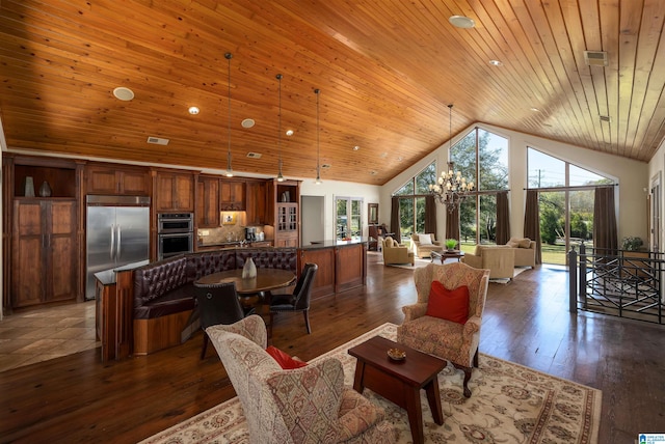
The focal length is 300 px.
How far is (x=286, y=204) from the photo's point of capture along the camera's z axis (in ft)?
27.7

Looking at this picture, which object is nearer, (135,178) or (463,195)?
(135,178)

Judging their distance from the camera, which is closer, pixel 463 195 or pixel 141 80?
pixel 141 80

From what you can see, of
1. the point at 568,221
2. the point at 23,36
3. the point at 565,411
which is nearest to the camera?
the point at 565,411

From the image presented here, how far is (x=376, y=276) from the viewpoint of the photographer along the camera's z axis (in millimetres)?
7422

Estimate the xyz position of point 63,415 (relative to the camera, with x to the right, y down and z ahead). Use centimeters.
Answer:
(-214, 154, 237)

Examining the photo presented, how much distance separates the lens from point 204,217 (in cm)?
716

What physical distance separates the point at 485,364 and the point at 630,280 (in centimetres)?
356

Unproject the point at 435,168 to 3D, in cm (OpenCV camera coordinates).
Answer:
(387, -200, 1114)

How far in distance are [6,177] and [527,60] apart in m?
7.90

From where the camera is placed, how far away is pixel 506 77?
463 centimetres

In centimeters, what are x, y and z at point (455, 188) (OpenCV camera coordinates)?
(296, -81, 715)

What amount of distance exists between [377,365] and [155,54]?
4.54 meters

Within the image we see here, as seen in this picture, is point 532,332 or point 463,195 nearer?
point 532,332

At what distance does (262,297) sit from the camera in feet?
14.6

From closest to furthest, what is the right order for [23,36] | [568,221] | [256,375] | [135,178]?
[256,375]
[23,36]
[135,178]
[568,221]

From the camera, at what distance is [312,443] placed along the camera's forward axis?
4.27 feet

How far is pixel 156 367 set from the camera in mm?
3117

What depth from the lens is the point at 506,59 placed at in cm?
394

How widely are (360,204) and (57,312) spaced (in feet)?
29.4

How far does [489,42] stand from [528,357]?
3.65m

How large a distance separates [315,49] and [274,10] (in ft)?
3.28

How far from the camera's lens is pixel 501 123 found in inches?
357
